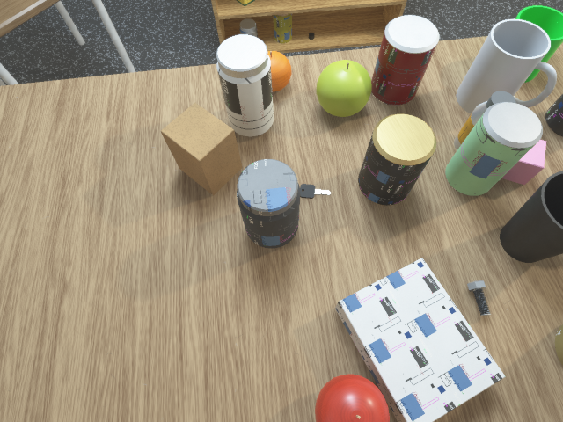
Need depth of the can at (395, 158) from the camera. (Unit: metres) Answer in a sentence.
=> From the viewpoint of this photo, the can at (395, 158) is 0.415 meters away.
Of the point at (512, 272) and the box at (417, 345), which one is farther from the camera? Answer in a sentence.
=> Looking at the box at (417, 345) and the point at (512, 272), the one further back is the point at (512, 272).
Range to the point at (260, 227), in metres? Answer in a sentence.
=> From the viewpoint of this photo, the point at (260, 227) is 0.420 meters away.
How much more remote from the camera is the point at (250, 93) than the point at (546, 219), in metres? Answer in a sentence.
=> The point at (250, 93) is more remote from the camera than the point at (546, 219) by 0.095 meters.
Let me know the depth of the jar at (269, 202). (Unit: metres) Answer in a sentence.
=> Looking through the camera, the jar at (269, 202) is about 0.390 meters away.
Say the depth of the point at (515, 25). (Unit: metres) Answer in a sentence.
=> The point at (515, 25) has a depth from the camera of 0.509 meters.
